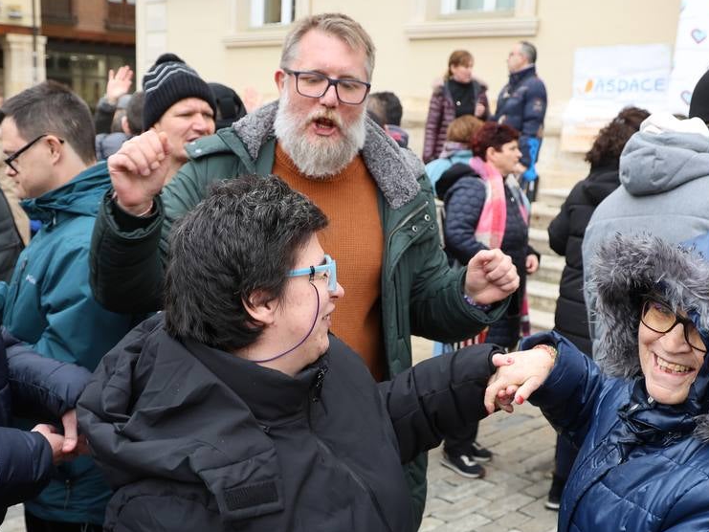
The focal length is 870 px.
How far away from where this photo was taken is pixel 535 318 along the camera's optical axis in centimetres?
833

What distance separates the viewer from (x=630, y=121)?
457 centimetres

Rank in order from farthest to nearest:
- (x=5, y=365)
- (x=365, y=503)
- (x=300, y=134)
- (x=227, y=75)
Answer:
(x=227, y=75), (x=300, y=134), (x=5, y=365), (x=365, y=503)

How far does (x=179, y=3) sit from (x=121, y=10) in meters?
18.6

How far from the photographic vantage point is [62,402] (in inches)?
87.5

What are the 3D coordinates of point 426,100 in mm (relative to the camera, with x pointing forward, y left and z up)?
(12309, -987, 2271)

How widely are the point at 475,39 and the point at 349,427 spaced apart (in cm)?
1043

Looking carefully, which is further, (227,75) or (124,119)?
(227,75)

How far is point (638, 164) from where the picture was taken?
3174 millimetres

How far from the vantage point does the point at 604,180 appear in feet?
15.0

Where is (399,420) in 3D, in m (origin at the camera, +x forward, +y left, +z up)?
(2.17, -0.11, -0.39)

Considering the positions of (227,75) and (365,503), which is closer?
(365,503)

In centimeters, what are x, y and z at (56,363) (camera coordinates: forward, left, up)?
(233, 81, -26)

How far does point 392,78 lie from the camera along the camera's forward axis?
1268 cm

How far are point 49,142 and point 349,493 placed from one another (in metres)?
1.74

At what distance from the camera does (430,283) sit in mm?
2881

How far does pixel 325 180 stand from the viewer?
2860 millimetres

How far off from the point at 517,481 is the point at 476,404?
3.23m

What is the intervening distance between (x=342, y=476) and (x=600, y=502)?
0.53 m

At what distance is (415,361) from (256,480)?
5547mm

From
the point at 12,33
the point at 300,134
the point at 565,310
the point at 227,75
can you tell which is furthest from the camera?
the point at 12,33

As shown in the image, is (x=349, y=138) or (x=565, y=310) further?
(x=565, y=310)

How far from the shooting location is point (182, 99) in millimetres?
3899
